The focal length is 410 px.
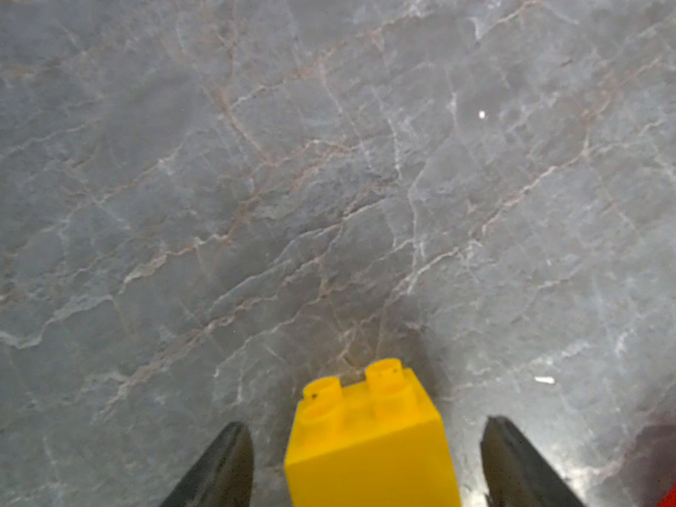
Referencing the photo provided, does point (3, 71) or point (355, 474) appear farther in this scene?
point (3, 71)

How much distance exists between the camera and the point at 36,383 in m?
0.112

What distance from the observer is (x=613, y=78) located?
11.1 cm

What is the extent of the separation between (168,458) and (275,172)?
0.248 feet

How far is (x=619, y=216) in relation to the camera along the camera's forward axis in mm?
112

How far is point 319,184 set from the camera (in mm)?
111

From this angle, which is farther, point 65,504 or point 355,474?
point 65,504

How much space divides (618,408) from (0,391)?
166 mm

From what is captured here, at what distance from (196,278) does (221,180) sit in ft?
0.083

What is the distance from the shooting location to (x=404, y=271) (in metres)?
0.112

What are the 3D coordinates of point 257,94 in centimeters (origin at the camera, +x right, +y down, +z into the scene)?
(-2.2, -4.1, 11.0)

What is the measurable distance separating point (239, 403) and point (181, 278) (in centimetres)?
3.5

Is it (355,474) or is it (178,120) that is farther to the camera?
(178,120)

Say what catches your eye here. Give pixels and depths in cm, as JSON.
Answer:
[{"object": "yellow lego brick", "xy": [370, 471], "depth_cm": 8.2}]

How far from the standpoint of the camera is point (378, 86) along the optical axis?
0.363 feet

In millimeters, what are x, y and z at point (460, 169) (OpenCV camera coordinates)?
(35, -22, 111)

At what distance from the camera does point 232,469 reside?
0.289 ft

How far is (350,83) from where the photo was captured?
0.110 metres
